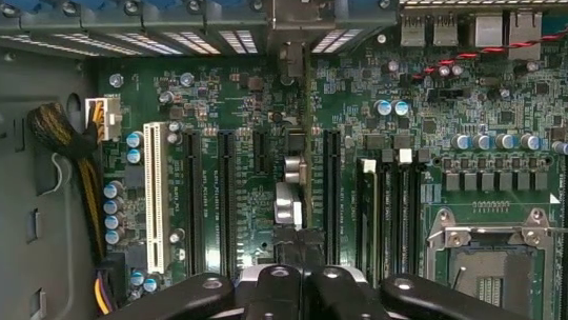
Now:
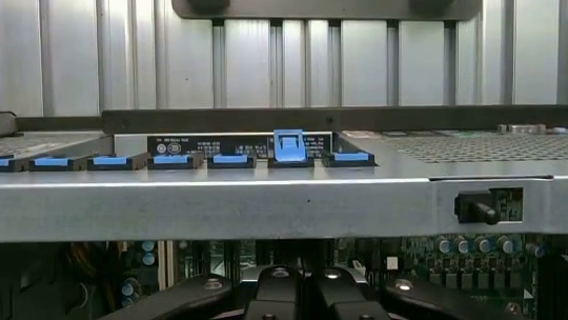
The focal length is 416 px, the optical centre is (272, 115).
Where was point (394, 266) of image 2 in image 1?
[408, 159]
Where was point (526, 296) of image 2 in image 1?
[552, 201]
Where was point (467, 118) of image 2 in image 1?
hidden
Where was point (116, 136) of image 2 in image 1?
hidden
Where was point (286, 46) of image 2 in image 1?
out of view
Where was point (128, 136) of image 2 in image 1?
hidden
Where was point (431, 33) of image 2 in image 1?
out of view
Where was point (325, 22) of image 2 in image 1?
out of view
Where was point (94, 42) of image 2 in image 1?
out of view
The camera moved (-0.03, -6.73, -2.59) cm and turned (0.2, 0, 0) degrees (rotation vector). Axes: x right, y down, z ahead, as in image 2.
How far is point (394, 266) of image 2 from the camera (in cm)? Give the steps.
Match in image 1: (408, 159)
Lens distortion: small
With the camera's turn undone = (408, 159) rotated by (-0.2, 0, 0) degrees = (408, 160)
Parallax in y = 160 - 266 = -106 px
Pixels from centre = 160 - 115 = 45 px
Depth = (focal length · move down - pixels from centre · move ahead) / parallax = (416 · (-6.73) - 45 · (-2.59)) / (-106) = (-2799.68 - (-116.55)) / (-106) = -2683.13 / (-106) = 25.3 cm
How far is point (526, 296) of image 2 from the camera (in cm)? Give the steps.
Match in image 1: (552, 201)
Lens distortion: small
With the camera's turn undone = (552, 201) rotated by (-0.2, 0, 0) degrees = (552, 203)
Parallax in y = 203 - 296 = -93 px
Pixels from centre = 203 - 115 = 88 px
Depth = (focal length · move down - pixels from centre · move ahead) / parallax = (416 · (-6.73) - 88 · (-2.59)) / (-93) = (-2799.68 - (-227.92)) / (-93) = -2571.76 / (-93) = 27.7 cm
